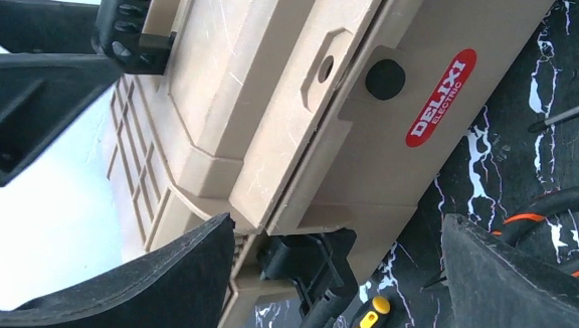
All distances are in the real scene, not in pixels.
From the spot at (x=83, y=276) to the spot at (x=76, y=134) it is 26.2 centimetres.
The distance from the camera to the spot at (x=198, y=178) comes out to 25.3 centimetres.
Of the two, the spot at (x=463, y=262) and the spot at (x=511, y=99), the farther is the spot at (x=511, y=99).
